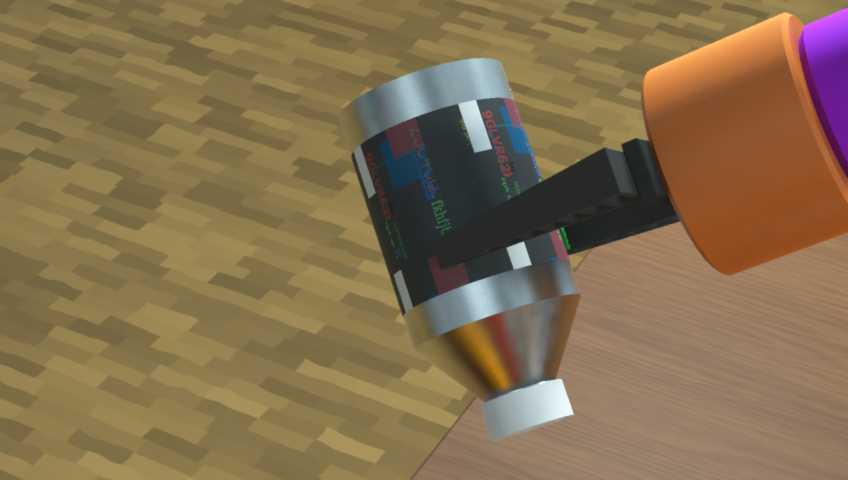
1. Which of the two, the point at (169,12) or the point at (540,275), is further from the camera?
the point at (169,12)
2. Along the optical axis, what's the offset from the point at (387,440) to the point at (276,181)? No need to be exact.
351 millimeters
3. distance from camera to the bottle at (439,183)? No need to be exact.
588 millimeters
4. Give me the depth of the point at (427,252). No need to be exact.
588 millimeters
